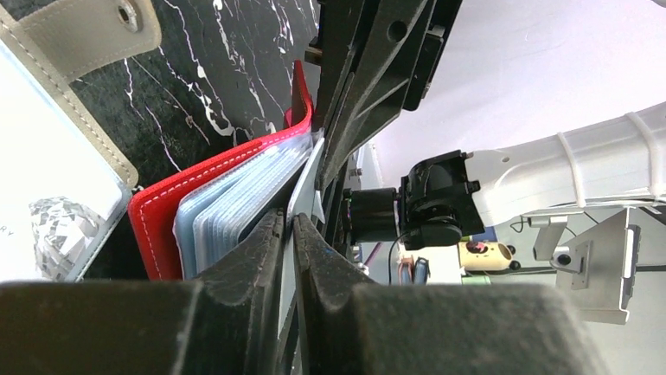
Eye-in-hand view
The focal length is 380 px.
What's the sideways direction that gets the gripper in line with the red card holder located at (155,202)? left
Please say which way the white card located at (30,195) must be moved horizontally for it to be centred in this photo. right
